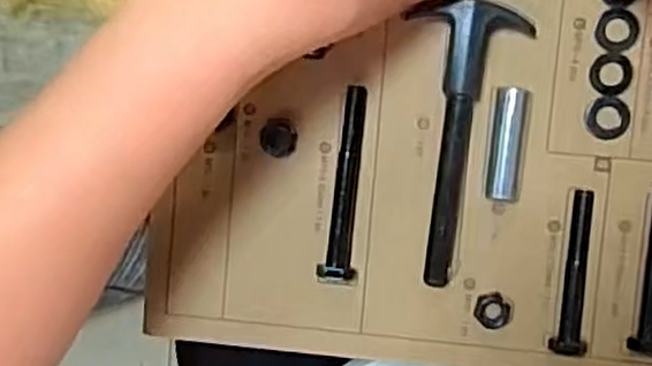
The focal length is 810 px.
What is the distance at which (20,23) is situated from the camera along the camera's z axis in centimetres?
40.4

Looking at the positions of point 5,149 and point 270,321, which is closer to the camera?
point 5,149

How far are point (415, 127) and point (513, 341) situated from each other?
0.366 ft

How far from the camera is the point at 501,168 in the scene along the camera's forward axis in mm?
367

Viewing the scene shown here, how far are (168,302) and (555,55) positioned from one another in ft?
0.718

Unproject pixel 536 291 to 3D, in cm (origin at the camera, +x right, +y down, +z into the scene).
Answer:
(9.9, 5.1, 37.8)

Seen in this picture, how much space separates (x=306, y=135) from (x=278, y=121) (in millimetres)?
15

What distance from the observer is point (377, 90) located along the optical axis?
15.02 inches

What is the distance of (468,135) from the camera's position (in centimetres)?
37.2

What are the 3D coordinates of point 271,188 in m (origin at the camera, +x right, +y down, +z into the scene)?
(-0.026, 0.003, 0.391)

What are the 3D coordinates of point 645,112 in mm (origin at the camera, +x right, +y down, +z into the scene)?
(146, -32, 367)

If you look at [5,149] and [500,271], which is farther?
[500,271]

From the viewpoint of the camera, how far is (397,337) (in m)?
0.387

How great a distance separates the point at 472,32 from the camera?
14.18 inches

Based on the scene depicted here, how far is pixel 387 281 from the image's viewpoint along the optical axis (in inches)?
15.19

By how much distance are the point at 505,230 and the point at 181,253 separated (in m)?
0.157

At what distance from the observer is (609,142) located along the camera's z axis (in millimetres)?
371

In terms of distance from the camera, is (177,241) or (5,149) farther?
(177,241)

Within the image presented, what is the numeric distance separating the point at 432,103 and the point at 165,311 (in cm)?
16.4

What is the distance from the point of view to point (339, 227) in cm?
38.1

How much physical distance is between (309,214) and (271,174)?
0.027 m
